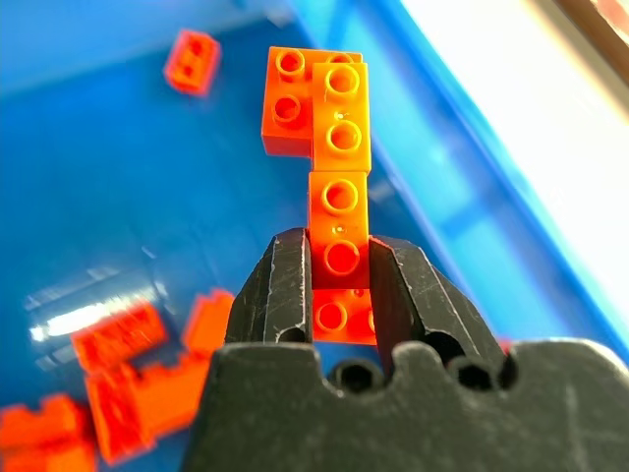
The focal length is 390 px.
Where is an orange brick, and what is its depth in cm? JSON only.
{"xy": [337, 194], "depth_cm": 11.0}
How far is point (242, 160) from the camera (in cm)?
19.6
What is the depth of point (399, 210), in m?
0.188
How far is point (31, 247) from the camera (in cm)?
17.3
